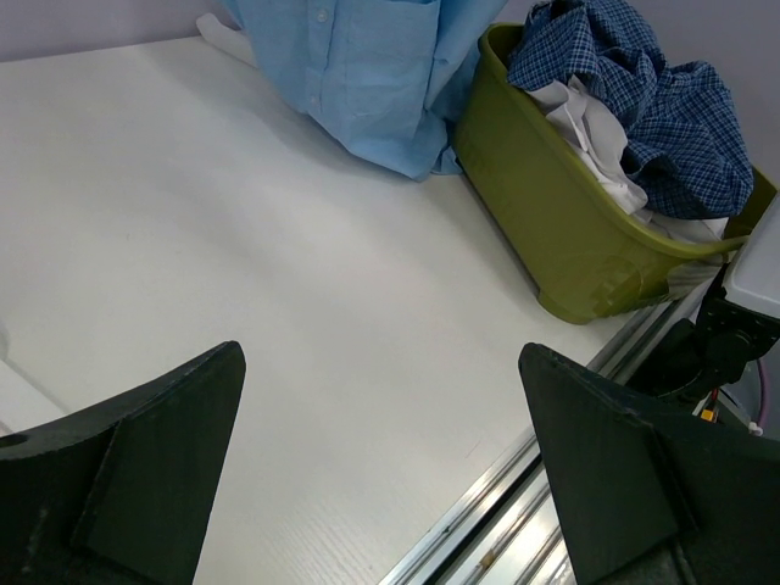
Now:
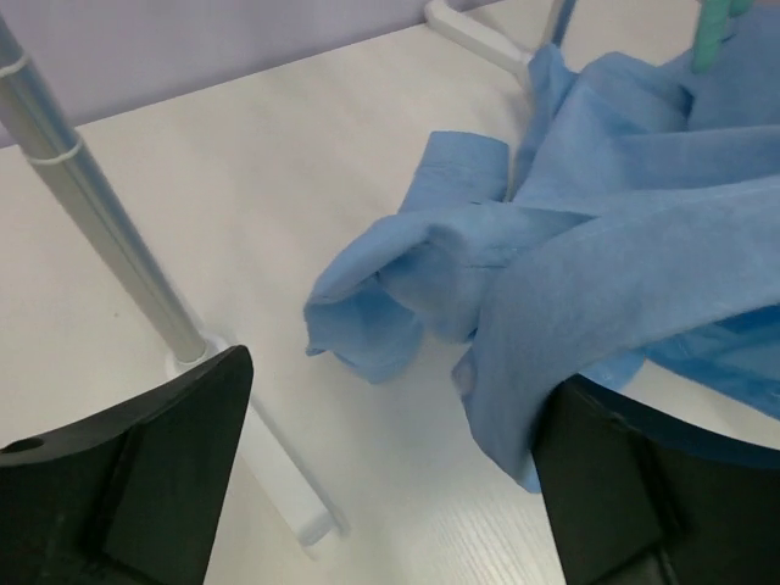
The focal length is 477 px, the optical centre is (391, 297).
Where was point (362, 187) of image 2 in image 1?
[146, 174]
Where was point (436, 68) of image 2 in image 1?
[218, 77]
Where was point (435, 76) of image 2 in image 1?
[217, 83]
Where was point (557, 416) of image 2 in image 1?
on the gripper
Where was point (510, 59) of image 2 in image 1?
hidden
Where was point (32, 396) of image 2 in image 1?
out of view
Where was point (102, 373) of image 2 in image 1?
out of view
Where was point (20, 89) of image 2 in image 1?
out of view
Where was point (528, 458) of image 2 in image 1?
on the gripper
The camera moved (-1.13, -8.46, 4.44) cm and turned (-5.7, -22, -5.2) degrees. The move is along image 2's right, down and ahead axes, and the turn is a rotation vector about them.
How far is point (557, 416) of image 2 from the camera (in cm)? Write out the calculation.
Same point in image 1: it moves with the camera, so can't triangulate
Depth ≈ 11.5 cm
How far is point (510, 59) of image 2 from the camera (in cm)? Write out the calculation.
Same point in image 1: hidden, so can't triangulate
Depth ≈ 59.2 cm
